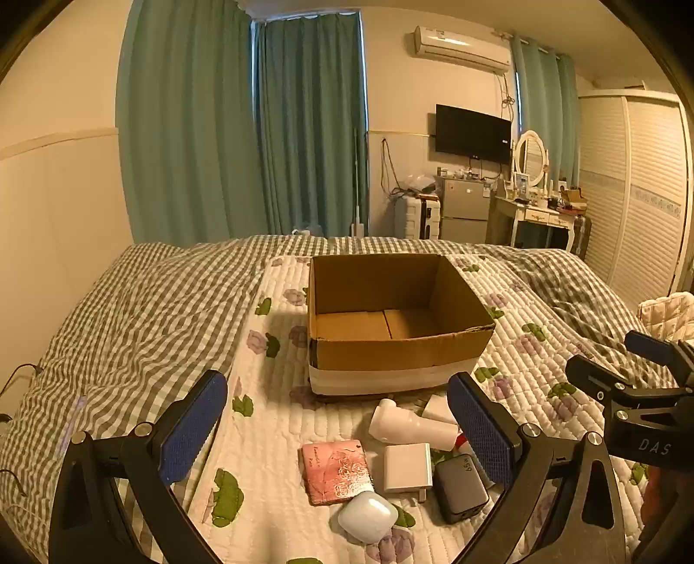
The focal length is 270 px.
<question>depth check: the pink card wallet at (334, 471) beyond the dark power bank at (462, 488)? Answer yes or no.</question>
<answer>Yes.</answer>
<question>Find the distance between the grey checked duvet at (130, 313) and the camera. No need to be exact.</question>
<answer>The range from the camera to the grey checked duvet at (130, 313) is 0.35m.</answer>
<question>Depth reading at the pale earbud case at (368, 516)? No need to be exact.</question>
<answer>As far as I can tell, the pale earbud case at (368, 516) is 0.17m from the camera.</answer>
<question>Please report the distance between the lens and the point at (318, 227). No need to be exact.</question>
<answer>The point at (318, 227) has a depth from the camera of 2.15m.</answer>
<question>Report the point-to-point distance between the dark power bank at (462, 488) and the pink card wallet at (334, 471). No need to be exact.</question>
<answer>From the dark power bank at (462, 488) to the pink card wallet at (334, 471) it is 0.13m.</answer>
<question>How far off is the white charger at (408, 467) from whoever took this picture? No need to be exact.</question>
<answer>The z-distance from the camera to the white charger at (408, 467) is 0.22m.</answer>
